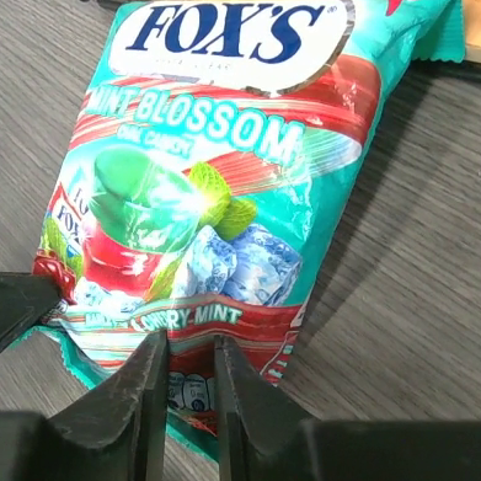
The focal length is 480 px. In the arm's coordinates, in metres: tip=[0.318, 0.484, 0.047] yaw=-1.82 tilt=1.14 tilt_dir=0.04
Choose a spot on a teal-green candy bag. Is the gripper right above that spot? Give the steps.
Teal-green candy bag: pixel (199, 181)
Where the gripper would land: (192, 349)
Gap right in the image ≈ 0.010 m
Gap up in the image ≈ 0.048 m
Image right, in the arm's axes = (cos(yaw), sin(yaw)) = (cos(-1.82), sin(-1.82)) = (-0.247, -0.969)
Image up, in the arm's axes = (-sin(yaw), cos(yaw)) = (0.969, -0.247)
Move = gap right × image right + gap up × image up = 0.010 × (-0.247, -0.969) + 0.048 × (0.969, -0.247) = (0.044, -0.022) m
Target = tip + move = (0.318, 0.484) + (0.044, -0.022) = (0.362, 0.462) m
Distance to move = √(0.044² + (-0.022)²) = 0.049 m
Lined up (within 0.02 m)? 0.049 ≥ 0.02, so no
